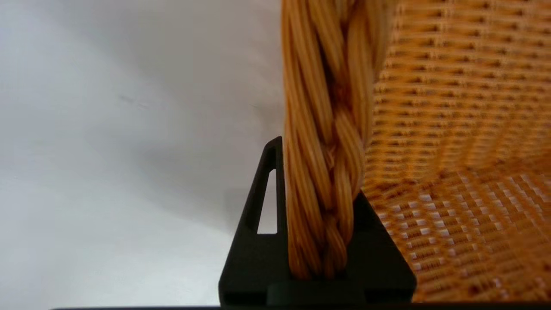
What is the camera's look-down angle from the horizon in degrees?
Approx. 55°
